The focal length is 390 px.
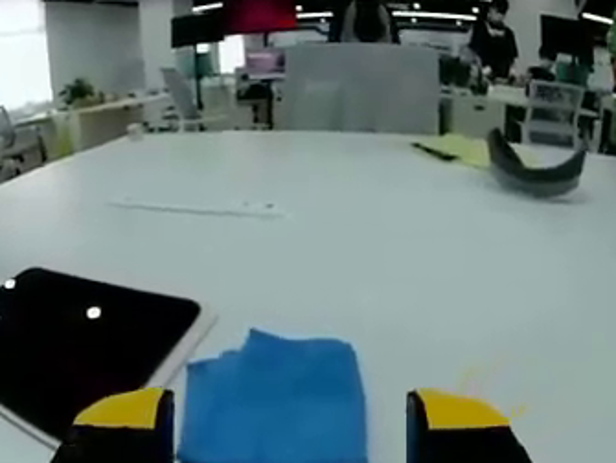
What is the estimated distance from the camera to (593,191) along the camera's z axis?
1.872ft

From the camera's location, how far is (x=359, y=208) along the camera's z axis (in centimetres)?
50.8

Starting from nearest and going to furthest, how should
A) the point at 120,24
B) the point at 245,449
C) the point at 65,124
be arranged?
the point at 245,449 → the point at 65,124 → the point at 120,24

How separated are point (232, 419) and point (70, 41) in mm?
6340

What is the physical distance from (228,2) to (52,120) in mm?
2251

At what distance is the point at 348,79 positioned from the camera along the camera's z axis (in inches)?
41.15

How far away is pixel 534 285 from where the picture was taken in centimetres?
32.1

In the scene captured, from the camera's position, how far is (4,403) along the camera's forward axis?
0.595 ft

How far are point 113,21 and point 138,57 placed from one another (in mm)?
868

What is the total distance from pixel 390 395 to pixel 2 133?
14.288ft

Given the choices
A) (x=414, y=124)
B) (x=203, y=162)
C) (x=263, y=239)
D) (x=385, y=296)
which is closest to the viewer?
(x=385, y=296)

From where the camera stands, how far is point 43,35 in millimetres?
4056

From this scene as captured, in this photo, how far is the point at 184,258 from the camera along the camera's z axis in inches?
15.27

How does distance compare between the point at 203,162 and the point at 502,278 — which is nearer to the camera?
the point at 502,278

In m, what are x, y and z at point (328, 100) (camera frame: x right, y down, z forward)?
(0.063, -0.377, 1.067)

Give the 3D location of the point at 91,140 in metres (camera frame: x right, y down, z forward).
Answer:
(-2.138, -0.904, 3.327)

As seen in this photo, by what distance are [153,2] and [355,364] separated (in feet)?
22.573

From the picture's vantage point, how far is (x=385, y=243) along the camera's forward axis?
0.411m

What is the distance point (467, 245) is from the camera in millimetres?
401

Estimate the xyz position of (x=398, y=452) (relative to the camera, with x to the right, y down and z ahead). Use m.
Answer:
(0.050, 0.118, 0.179)

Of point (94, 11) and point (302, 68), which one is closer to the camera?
point (302, 68)

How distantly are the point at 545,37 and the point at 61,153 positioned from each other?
517.4 cm

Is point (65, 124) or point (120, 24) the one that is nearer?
point (65, 124)
